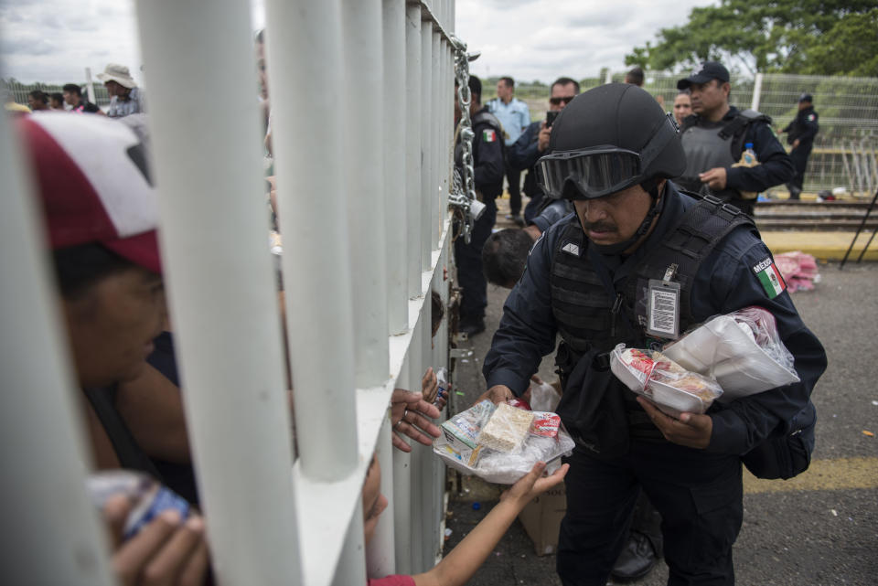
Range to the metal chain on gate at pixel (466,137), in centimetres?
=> 214.4 centimetres
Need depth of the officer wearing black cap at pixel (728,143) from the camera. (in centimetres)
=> 285.2 centimetres
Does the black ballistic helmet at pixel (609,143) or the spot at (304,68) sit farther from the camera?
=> the black ballistic helmet at pixel (609,143)
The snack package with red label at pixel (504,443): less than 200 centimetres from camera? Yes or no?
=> yes
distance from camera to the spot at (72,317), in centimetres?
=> 61.5 centimetres
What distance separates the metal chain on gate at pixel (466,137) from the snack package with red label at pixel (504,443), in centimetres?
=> 113.8 centimetres
